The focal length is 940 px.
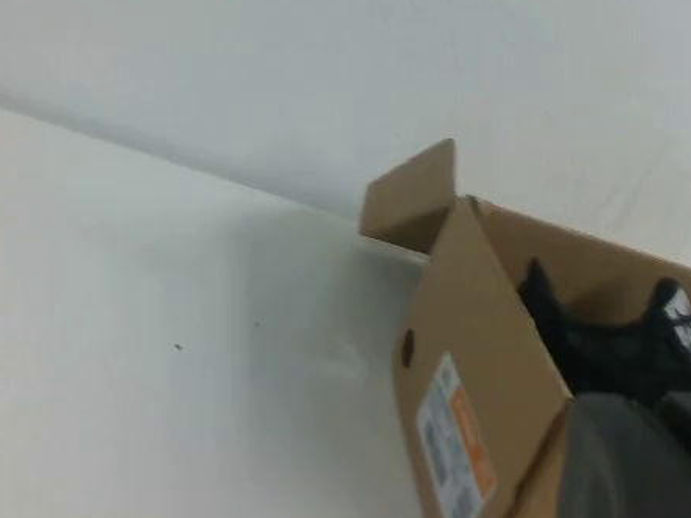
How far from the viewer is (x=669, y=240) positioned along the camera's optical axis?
877mm

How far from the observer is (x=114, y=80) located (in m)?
0.77

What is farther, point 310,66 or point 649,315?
point 310,66

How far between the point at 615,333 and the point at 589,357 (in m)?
0.04

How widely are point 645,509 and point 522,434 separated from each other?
13.69 inches

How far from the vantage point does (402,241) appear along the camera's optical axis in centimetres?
74.4

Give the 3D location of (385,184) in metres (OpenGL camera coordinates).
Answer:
(0.030, 0.057, -0.725)

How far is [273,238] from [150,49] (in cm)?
18.7

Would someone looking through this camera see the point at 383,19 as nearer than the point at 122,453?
No

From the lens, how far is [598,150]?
2.719 feet

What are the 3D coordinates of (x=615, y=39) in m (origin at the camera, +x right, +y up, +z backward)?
(0.215, 0.176, -0.780)

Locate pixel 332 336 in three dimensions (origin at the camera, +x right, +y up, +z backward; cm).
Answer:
(-0.9, -5.2, -63.4)

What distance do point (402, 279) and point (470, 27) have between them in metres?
0.21

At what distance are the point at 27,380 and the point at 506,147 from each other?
1.600ft

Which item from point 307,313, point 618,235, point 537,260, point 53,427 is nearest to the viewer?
point 53,427

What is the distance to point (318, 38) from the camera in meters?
0.76

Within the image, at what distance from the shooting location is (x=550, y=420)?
0.41 m

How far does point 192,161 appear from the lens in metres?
0.81

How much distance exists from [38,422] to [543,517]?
0.783ft

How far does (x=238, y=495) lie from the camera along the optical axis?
45.9 centimetres

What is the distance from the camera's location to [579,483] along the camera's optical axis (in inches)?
4.26

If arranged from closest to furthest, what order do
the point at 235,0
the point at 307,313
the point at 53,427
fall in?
the point at 53,427 < the point at 307,313 < the point at 235,0

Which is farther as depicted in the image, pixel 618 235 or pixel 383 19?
pixel 618 235
